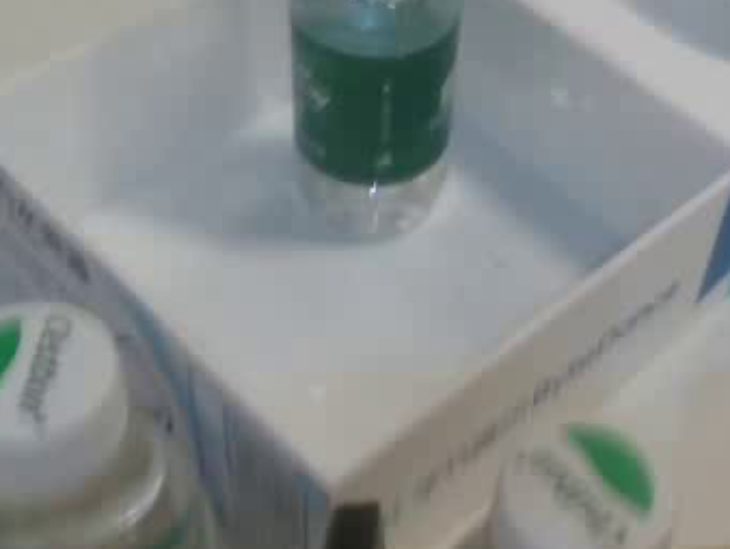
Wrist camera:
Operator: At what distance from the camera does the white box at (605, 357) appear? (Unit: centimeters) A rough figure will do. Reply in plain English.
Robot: Close to 44 centimeters.
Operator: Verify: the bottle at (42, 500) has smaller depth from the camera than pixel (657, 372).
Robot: yes
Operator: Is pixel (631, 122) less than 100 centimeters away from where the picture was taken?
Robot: yes
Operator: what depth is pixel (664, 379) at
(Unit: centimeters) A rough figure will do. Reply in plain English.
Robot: Close to 47 centimeters.
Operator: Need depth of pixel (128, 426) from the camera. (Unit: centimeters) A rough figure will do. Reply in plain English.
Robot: The camera is 25 centimeters from pixel (128, 426).
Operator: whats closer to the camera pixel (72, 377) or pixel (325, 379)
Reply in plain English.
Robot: Pixel (72, 377) is closest.
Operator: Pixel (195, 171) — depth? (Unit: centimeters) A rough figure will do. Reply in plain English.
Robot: The camera is 53 centimeters from pixel (195, 171).
